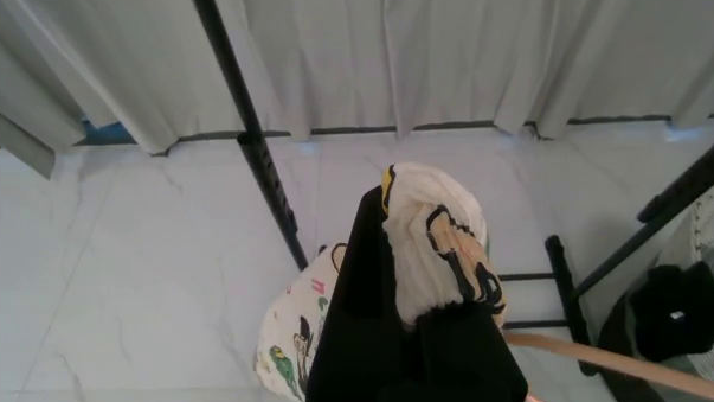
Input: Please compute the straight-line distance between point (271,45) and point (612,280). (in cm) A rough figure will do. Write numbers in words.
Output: One hundred twenty-eight centimetres
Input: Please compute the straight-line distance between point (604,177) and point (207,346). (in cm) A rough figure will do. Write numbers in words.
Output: One hundred forty-three centimetres
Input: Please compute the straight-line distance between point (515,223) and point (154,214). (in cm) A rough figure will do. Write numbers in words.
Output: One hundred twenty-five centimetres
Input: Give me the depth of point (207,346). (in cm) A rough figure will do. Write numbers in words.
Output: One hundred eleven centimetres
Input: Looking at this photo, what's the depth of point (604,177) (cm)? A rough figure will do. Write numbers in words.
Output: One hundred thirty-six centimetres
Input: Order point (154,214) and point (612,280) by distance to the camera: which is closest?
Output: Point (612,280)
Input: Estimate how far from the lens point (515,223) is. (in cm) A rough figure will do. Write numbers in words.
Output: One hundred twenty-eight centimetres
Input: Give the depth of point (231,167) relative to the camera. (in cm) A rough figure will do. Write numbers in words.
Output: One hundred forty-six centimetres
